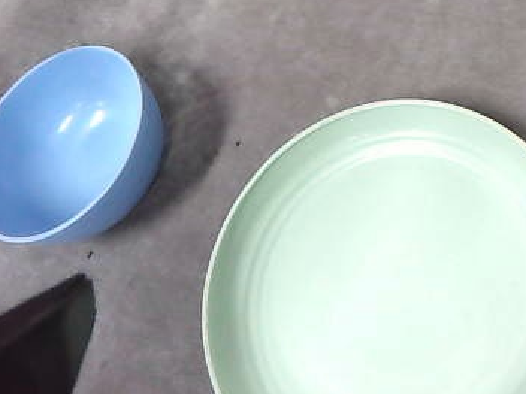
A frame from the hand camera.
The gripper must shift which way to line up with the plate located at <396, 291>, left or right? right
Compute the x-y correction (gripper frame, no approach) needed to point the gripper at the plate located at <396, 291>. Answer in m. right 0.028 / down 0.130
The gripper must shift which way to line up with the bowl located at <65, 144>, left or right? left
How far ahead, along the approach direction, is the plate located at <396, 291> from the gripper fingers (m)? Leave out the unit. 0.189
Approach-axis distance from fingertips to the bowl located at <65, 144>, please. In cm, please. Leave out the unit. 34.2
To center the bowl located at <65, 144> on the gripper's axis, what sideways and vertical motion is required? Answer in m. left 0.196 / down 0.110
